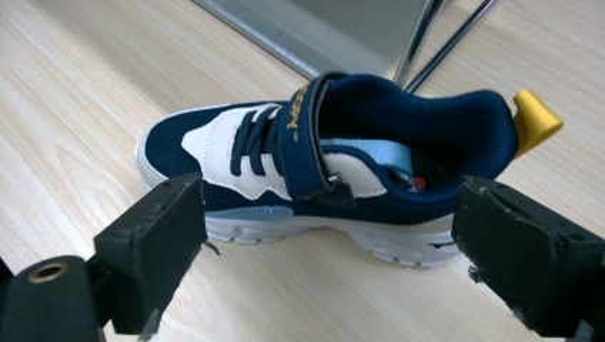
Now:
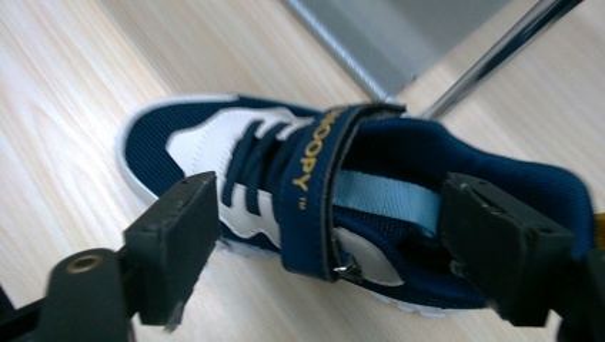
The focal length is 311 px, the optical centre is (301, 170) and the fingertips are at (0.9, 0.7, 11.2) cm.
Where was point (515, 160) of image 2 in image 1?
[453, 94]
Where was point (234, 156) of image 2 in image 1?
[237, 139]
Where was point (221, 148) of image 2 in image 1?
[226, 137]
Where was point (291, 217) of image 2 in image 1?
[290, 154]
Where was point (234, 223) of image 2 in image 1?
[244, 188]
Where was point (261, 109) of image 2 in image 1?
[253, 105]
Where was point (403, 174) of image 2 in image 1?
[374, 134]
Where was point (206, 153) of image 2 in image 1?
[214, 143]
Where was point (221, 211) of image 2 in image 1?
[233, 181]
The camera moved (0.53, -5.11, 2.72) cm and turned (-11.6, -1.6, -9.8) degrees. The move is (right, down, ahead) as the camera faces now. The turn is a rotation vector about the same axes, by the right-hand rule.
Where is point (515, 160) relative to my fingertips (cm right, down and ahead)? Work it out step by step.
In image 1: (453, 94)
Lens distortion: small
Without the rotation = (453, 94) rotated by (11.6, 1.6, 9.8) degrees = (492, 52)
Disparity in y = 52 - 160 = -108 px
Pixels from centre = 52 - 170 = -118 px
Depth = (focal length * move down - pixels from centre * move ahead) / disparity = (311 * (-5.11) - (-118) * 2.72) / (-108) = (-1589.21 - (-320.96)) / (-108) = -1268.25 / (-108) = 11.7 cm
Right of the camera = (x - centre x) * depth / focal length = (515 - 301) * 11.7 / 311 = 8.1 cm
Down from the camera = (y - centre y) * depth / focal length = (160 - 170) * 11.7 / 311 = -0.4 cm
From the fingertips = (right, down, depth) - fingertips = (8.1, -0.4, 11.7) - (0.9, 0.7, 11.2) = (7.2, -1.1, 0.5) cm
Would closing now pinch that exact spot? no
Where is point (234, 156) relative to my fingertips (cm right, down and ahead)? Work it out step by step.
In image 1: (237, 139)
Lens distortion: small
Without the rotation = (237, 139) rotated by (11.6, 1.6, 9.8) degrees = (255, 63)
Disparity in y = 63 - 156 = -93 px
Pixels from centre = 63 - 170 = -107 px
Depth = (focal length * move down - pixels from centre * move ahead) / disparity = (311 * (-5.11) - (-107) * 2.72) / (-93) = (-1589.21 - (-291.04)) / (-93) = -1298.17 / (-93) = 14.0 cm
Right of the camera = (x - centre x) * depth / focal length = (234 - 301) * 14.0 / 311 = -3.0 cm
Down from the camera = (y - centre y) * depth / focal length = (156 - 170) * 14.0 / 311 = -0.6 cm
From the fingertips = (right, down, depth) - fingertips = (-3.0, -0.6, 14.0) - (0.9, 0.7, 11.2) = (-3.9, -1.3, 2.8) cm
Would closing now pinch that exact spot? no
